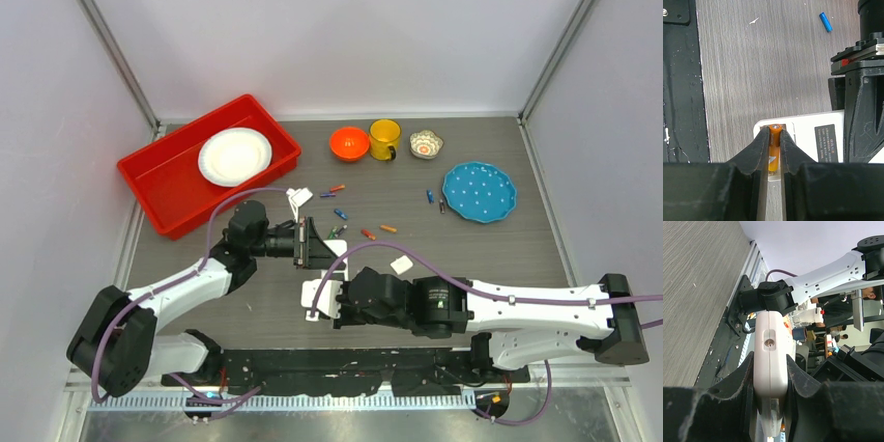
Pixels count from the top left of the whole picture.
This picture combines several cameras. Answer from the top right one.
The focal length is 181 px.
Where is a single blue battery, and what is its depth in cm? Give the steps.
Position in the image: (826, 22)
Edge pixels: (821, 13), (830, 31)
Span in pixels = sqrt((830 - 821)^2 + (31 - 13)^2) = 20 px
True span: about 4.2 cm
Depth = focal length * true span / span in pixels = 181 * 4.2 / 20 = 38.0 cm
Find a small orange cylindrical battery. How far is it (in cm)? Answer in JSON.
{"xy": [774, 154], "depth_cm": 14.4}
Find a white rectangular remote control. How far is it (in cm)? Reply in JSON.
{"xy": [807, 138], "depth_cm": 14.8}
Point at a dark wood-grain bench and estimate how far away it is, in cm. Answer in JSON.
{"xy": [768, 69], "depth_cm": 34.5}
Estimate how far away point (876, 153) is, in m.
0.143
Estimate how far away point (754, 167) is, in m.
0.070
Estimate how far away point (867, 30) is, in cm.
14.4
